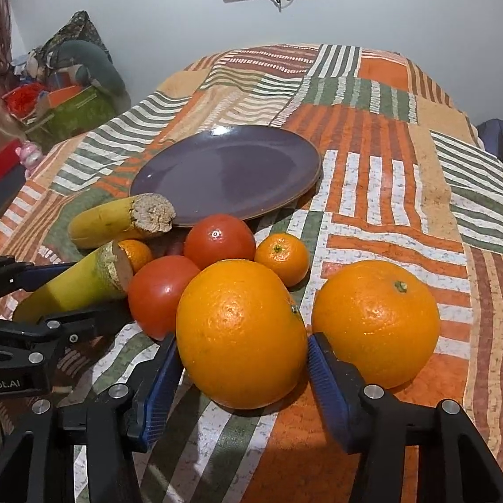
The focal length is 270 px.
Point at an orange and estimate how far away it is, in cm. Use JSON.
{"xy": [240, 329], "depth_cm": 8.9}
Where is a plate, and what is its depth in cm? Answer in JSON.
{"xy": [245, 171], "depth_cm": 25.9}
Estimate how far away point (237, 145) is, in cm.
29.1
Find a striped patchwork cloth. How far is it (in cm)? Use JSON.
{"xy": [410, 189], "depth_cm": 21.2}
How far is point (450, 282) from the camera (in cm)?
14.9
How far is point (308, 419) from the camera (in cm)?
10.6
